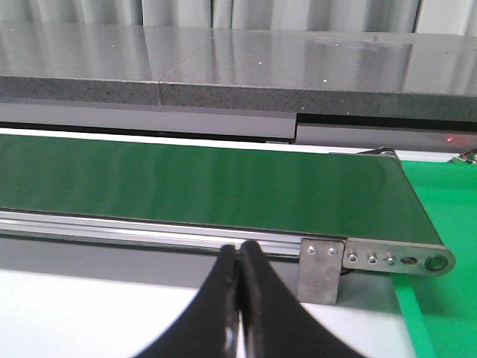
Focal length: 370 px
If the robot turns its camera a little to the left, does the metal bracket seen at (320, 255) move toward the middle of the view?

No

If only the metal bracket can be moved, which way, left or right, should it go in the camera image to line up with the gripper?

Left

